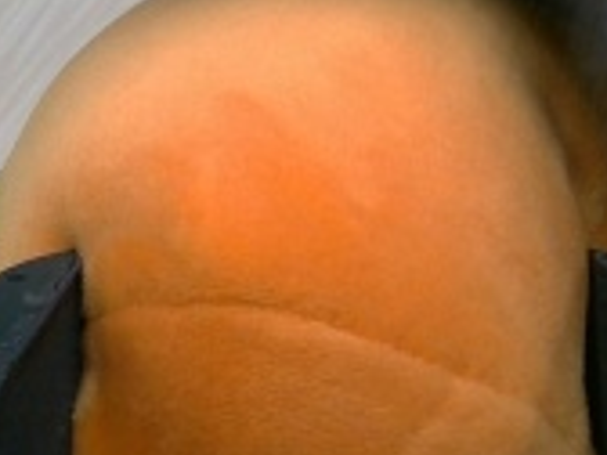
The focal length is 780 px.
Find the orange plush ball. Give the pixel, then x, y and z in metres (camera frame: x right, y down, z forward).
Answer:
(348, 362), at (0.004, 0.014, 0.079)

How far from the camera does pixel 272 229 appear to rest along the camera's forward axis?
8.1 centimetres

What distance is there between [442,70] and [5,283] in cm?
5.3

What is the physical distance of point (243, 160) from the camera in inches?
3.28

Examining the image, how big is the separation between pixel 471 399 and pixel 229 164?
0.035m

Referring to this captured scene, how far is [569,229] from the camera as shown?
0.301ft

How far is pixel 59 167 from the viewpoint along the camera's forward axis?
0.091m

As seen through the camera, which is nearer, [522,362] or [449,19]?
[522,362]

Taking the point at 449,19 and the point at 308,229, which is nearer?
the point at 308,229

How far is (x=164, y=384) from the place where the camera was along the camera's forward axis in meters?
0.082

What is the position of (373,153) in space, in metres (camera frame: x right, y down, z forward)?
(0.007, -0.008, 0.083)

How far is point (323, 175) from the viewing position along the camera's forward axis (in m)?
0.082

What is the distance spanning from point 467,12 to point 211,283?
2.23 inches

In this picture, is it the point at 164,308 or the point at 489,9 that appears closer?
the point at 164,308

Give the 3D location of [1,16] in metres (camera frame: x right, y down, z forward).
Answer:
(-0.117, -0.082, 0.299)

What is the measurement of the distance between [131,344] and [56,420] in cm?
1.1

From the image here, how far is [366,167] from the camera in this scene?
0.270 feet

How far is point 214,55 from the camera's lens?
0.090 m
